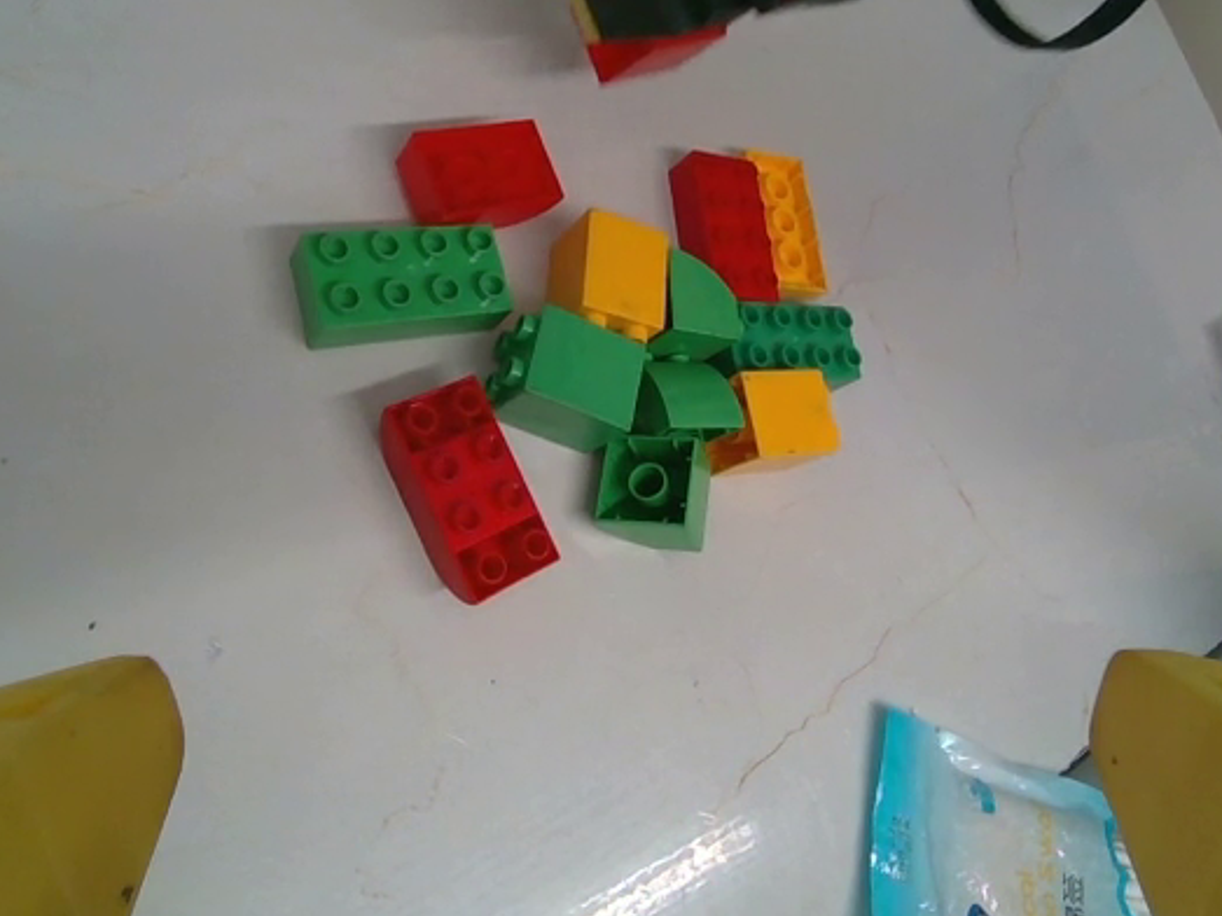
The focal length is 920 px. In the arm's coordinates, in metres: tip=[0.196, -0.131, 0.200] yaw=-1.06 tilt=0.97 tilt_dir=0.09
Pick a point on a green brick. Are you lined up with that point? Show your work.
Green brick: pixel (370, 286)
Where the gripper would land, going straight down: (278, 737)
Gap right in the picture ≈ 0.006 m
Gap up in the picture ≈ 0.126 m
Picture right, in the arm's axes = (cos(yaw), sin(yaw)) = (cos(-1.06), sin(-1.06)) = (0.489, -0.872)
Picture up, in the arm's axes = (-sin(yaw), cos(yaw)) = (0.872, 0.489)
Move = gap right × picture right + gap up × picture up = 0.006 × (0.489, -0.872) + 0.126 × (0.872, 0.489) = (0.113, 0.056) m
Target = tip + move = (0.196, -0.131) + (0.113, 0.056) = (0.309, -0.075) m
Distance to move = √(0.113² + 0.056²) = 0.126 m
Lined up (within 0.02 m)? 0.126 ≥ 0.02, so no
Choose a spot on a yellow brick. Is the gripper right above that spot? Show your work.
Yellow brick: pixel (608, 262)
Where the gripper would land, going straight down: (278, 737)
Gap right in the picture ≈ 0.081 m
Gap up in the picture ≈ 0.149 m
Picture right, in the arm's axes = (cos(yaw), sin(yaw)) = (cos(-1.06), sin(-1.06)) = (0.489, -0.872)
Picture up, in the arm's axes = (-sin(yaw), cos(yaw)) = (0.872, 0.489)
Move = gap right × picture right + gap up × picture up = 0.081 × (0.489, -0.872) + 0.149 × (0.872, 0.489) = (0.170, 0.002) m
Target = tip + move = (0.196, -0.131) + (0.170, 0.002) = (0.366, -0.129) m
Distance to move = √(0.170² + 0.002²) = 0.170 m
Lined up (within 0.02 m)? 0.170 ≥ 0.02, so no
